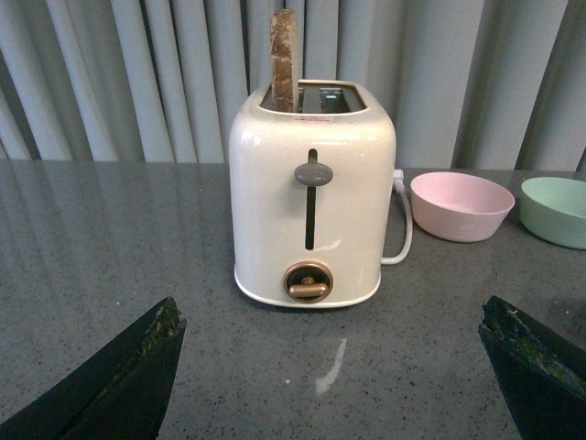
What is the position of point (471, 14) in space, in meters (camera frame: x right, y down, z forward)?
(0.248, -0.293, 0.503)

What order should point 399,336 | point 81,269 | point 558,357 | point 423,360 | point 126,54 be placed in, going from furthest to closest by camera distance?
point 126,54 > point 81,269 > point 399,336 > point 423,360 > point 558,357

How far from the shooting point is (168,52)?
54.2 centimetres

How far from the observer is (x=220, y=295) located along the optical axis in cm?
33.6

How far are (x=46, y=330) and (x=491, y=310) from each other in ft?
1.084

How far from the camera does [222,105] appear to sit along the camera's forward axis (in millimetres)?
592

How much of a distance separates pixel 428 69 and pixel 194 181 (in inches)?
15.69

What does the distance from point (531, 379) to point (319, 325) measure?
23.3 centimetres

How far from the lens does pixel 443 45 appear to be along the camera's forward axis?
1.730ft

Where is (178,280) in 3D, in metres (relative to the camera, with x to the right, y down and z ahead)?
(-0.112, 0.053, 0.356)

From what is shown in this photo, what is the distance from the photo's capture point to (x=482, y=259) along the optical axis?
39.3cm

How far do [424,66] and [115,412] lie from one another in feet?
1.980

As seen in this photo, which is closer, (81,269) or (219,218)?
(81,269)

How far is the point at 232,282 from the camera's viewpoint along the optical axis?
1.154 ft

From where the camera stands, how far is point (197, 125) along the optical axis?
23.88 inches

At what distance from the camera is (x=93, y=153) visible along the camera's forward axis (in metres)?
0.643

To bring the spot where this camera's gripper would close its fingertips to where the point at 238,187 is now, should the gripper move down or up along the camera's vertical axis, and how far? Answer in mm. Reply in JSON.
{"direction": "up", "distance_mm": 49}

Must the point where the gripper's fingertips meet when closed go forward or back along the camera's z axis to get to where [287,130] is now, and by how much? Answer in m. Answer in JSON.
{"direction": "forward", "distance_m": 0.140}

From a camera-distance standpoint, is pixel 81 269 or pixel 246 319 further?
pixel 81 269

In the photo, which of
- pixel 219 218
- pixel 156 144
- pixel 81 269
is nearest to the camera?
pixel 81 269

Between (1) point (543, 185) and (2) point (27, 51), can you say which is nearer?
(1) point (543, 185)

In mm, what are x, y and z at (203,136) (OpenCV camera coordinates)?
(-150, -150, 615)

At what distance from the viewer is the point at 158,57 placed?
547 mm

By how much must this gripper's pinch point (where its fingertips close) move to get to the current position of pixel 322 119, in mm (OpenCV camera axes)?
(12, -94, 149)

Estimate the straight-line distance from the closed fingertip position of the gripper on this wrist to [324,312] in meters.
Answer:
0.225

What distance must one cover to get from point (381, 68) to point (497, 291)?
394mm

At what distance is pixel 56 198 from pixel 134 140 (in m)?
0.182
